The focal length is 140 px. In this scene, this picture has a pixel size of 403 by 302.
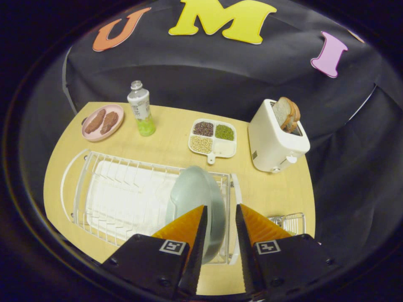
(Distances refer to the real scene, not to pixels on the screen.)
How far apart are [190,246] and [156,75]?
624 mm

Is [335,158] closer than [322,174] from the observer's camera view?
Yes

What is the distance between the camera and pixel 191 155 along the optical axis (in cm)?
43.8

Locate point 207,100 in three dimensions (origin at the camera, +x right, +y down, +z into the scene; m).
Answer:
(0.018, -0.257, 0.568)

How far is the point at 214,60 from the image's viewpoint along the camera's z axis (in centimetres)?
39.2

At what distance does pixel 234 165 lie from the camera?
16.93 inches

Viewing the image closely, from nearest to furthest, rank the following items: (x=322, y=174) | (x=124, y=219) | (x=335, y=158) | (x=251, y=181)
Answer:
1. (x=124, y=219)
2. (x=251, y=181)
3. (x=335, y=158)
4. (x=322, y=174)

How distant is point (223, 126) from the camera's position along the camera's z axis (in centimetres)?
51.9

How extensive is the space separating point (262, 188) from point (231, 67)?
51.2 centimetres

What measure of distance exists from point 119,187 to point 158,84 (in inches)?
19.18

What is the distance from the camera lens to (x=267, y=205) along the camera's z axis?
35.0 cm

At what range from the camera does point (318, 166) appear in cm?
64.8

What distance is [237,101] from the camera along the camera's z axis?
545mm

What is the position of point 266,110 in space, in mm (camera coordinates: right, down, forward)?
(204, -154, 380)

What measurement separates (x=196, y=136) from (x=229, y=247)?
0.416m

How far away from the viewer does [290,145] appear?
0.296 metres

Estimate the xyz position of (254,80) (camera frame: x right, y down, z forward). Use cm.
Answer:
(19.5, -32.9, 43.9)

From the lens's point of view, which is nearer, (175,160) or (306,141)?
(306,141)

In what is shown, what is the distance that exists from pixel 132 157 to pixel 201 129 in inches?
10.67

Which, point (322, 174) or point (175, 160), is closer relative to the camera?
point (175, 160)

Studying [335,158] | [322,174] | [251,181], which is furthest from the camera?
[322,174]

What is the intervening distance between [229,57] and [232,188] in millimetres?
525

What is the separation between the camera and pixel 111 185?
13.10 inches
